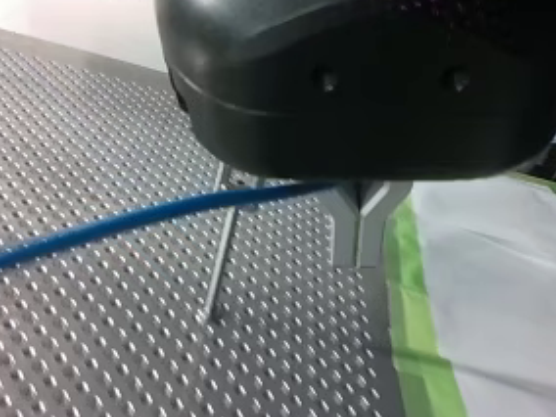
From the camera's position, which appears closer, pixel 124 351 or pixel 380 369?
pixel 124 351

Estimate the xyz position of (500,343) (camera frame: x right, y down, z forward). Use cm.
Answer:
(20.3, 12.4, 53.1)

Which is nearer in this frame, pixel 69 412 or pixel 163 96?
pixel 69 412

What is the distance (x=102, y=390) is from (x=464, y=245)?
436 millimetres

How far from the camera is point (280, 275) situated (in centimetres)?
53.0

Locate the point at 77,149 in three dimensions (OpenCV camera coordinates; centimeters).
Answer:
(-20.4, -6.0, 62.2)

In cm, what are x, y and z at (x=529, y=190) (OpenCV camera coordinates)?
(36.7, -2.6, 85.2)

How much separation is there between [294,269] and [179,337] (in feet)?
0.461

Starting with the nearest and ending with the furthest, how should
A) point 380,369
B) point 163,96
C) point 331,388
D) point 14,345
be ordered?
point 14,345 < point 331,388 < point 380,369 < point 163,96

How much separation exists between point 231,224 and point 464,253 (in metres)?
0.336

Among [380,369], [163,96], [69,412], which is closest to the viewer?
[69,412]

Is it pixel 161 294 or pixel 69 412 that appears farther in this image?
pixel 161 294

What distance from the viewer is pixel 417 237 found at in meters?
0.645

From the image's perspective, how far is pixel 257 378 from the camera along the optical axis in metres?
0.425

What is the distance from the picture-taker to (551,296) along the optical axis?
63.3 centimetres

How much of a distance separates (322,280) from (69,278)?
0.213m

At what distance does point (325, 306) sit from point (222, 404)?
0.464ft

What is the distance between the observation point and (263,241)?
567 millimetres

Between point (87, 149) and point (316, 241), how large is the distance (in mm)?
254

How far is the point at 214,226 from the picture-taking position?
568 mm

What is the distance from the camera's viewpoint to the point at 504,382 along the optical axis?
486 millimetres

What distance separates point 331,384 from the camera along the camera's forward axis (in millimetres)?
435

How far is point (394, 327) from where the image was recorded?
1.663 ft
